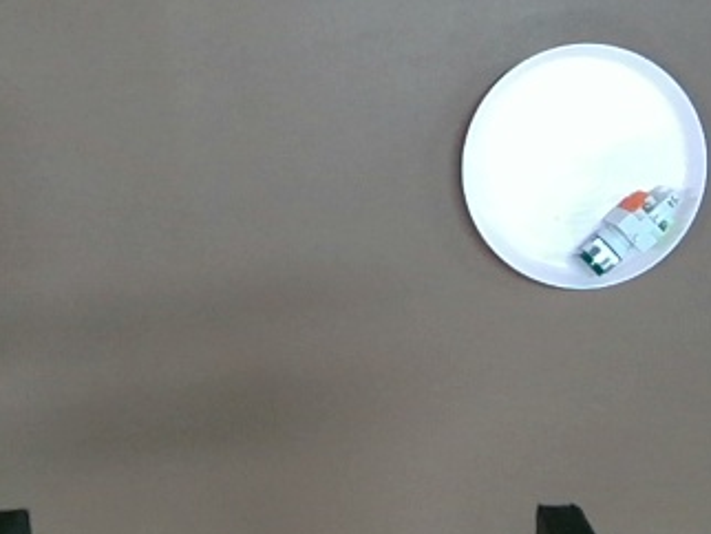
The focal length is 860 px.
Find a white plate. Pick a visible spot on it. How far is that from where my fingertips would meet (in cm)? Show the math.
Where the fingertips would meet: pixel (284, 523), depth ≈ 16.4 cm
White plate: pixel (584, 126), depth ≈ 65.3 cm
Forward = object depth - fingertip depth = 65.3 - 16.4 = 48.9 cm
Right of the fingertips ≈ 19.7 cm
Down from the fingertips ≈ -12.6 cm
Total distance = √(forward² + right² + down²) = √(48.9² + 19.7² + (-12.6)²) = 54.2 cm
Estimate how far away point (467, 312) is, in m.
0.67
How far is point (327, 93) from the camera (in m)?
0.65
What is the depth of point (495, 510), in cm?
69.0
